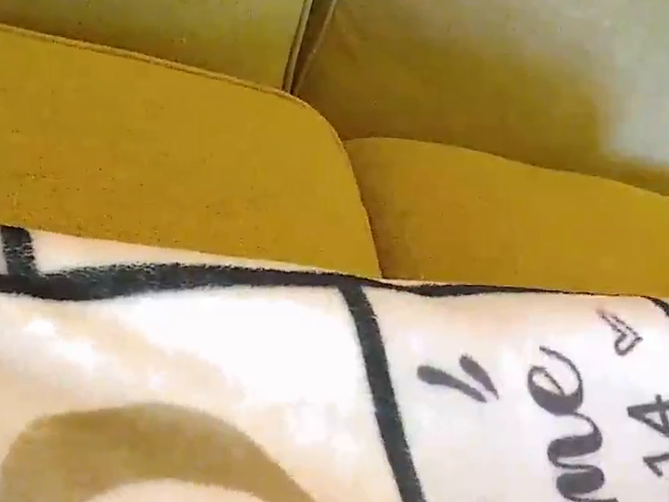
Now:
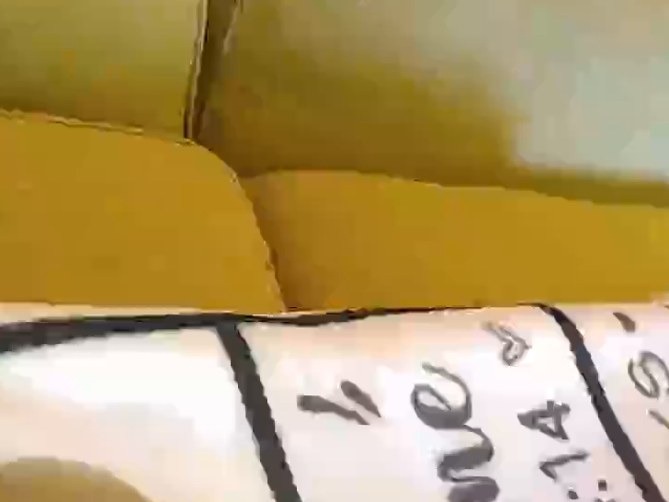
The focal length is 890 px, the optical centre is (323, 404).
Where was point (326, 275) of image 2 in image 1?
[426, 246]
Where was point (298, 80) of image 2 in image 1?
[402, 46]
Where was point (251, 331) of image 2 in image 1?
[374, 295]
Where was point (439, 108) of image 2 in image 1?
[540, 88]
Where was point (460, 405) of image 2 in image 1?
[573, 390]
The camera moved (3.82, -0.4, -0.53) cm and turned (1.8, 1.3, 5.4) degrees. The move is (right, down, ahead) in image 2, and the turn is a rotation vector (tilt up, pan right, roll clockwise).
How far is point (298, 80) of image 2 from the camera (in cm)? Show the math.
In image 1: (402, 46)
Lens distortion: small
Corrected for the turn = (402, 46) rotated by (-1.8, -1.3, -5.4) degrees = (349, 74)
Disparity in x = 349 - 298 = 51 px
Pixels from centre = 349 - 323 = 26 px
Depth = (focal length × move right - pixels from centre × move ahead) / disparity = (890 × 3.82 - 26 × (-0.53)) / 51 = (3399.8 - (-13.78)) / 51 = 3413.58 / 51 = 66.9 cm
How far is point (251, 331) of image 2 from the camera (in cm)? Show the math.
In image 1: (374, 295)
Lens distortion: small
Corrected for the turn = (374, 295) rotated by (-1.8, -1.3, -5.4) degrees = (345, 320)
Disparity in x = 345 - 251 = 94 px
Pixels from centre = 345 - 323 = 22 px
Depth = (focal length × move right - pixels from centre × move ahead) / disparity = (890 × 3.82 - 22 × (-0.53)) / 94 = (3399.8 - (-11.66)) / 94 = 3411.46 / 94 = 36.3 cm
